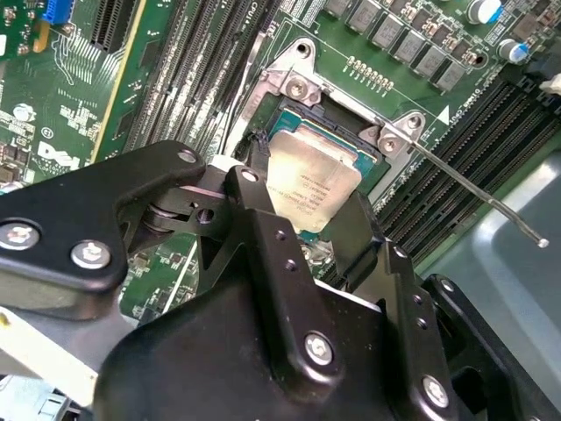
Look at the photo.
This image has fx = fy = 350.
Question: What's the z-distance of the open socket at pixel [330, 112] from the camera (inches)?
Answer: approximately 6 in

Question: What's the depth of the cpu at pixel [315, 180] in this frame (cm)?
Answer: approximately 16 cm

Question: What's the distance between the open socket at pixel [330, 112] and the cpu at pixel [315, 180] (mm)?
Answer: approximately 30 mm

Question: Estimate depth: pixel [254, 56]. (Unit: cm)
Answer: approximately 14 cm

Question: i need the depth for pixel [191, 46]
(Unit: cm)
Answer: approximately 13 cm

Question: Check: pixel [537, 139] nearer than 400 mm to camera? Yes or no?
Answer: yes

